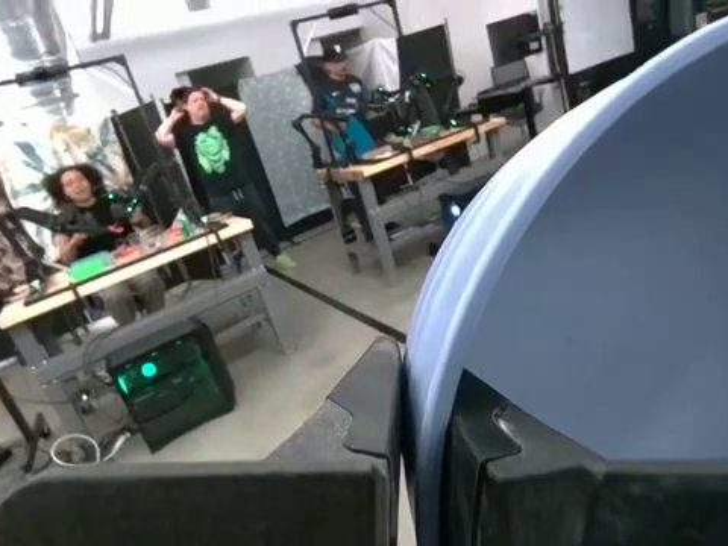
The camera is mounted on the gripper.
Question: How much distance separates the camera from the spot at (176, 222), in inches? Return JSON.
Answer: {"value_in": 105.9}

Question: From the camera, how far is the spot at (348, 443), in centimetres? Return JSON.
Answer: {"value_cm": 6.2}

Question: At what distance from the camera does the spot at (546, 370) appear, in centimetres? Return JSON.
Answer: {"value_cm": 13.0}

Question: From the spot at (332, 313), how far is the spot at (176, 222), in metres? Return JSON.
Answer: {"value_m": 1.092}

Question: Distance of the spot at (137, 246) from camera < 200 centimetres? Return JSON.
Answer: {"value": false}

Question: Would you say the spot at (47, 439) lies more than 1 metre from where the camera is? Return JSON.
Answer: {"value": true}

